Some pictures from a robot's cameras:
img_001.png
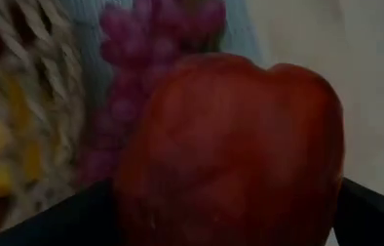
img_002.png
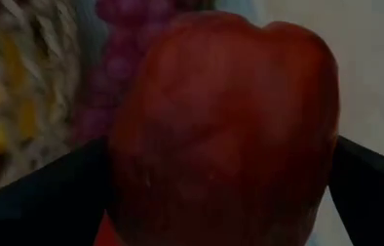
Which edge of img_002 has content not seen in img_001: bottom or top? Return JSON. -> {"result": "bottom"}
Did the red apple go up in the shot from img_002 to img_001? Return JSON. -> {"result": "no"}
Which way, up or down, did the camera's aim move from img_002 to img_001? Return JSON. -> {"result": "up"}
